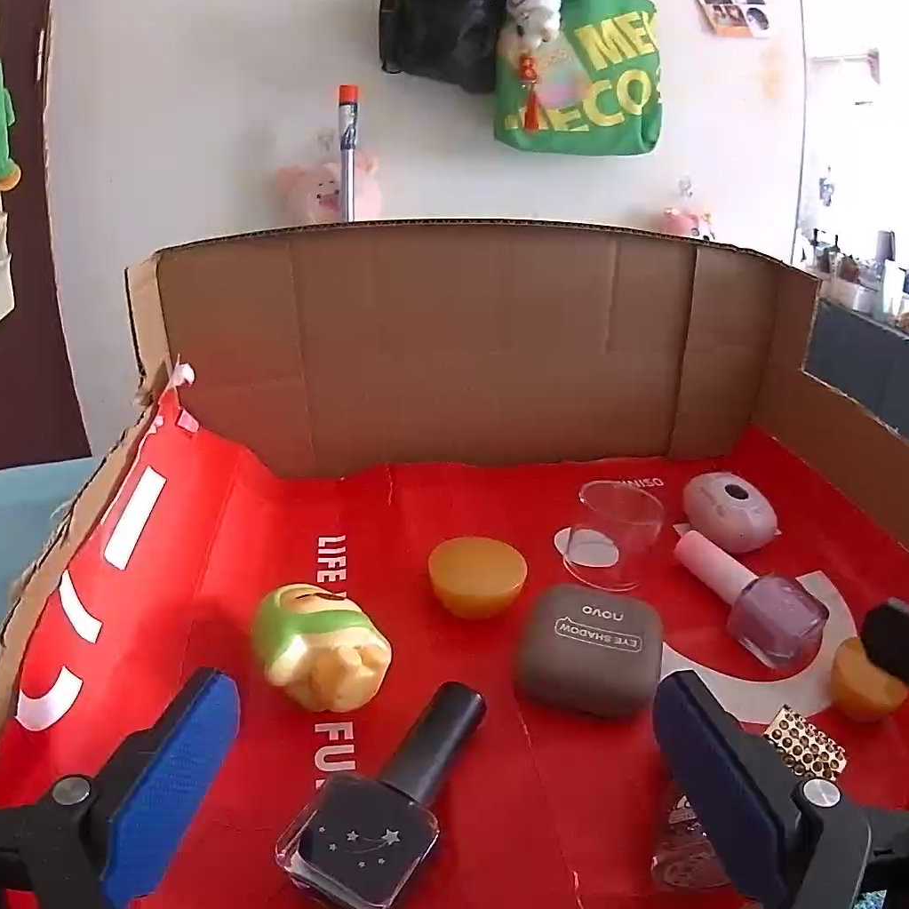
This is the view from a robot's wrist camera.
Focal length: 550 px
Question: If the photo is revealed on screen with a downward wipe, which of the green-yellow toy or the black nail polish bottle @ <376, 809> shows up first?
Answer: The green-yellow toy

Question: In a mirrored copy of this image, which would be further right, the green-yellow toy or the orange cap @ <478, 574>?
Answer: The green-yellow toy

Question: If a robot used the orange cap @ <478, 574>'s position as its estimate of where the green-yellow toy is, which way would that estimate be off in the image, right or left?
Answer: Right

